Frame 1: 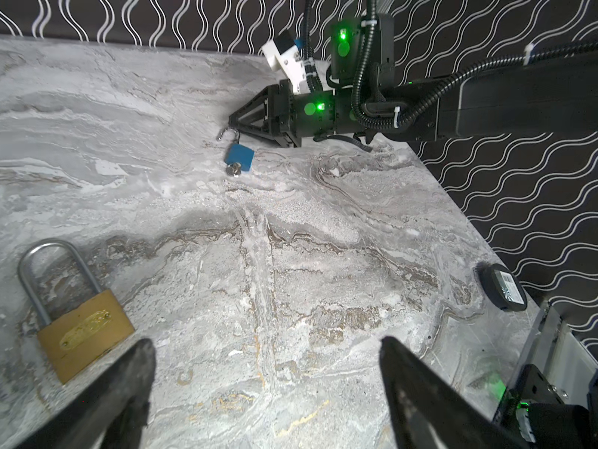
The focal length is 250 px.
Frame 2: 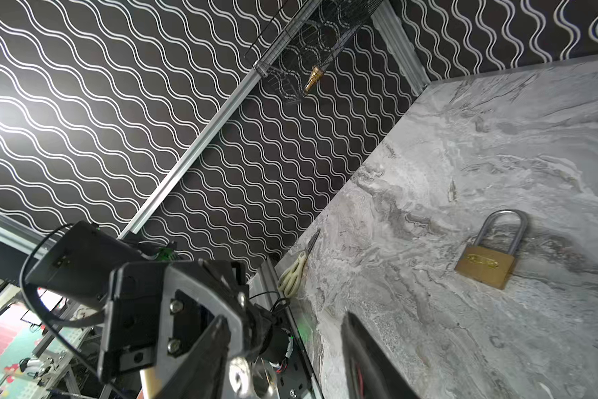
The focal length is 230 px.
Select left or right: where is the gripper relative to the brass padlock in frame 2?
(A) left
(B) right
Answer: A
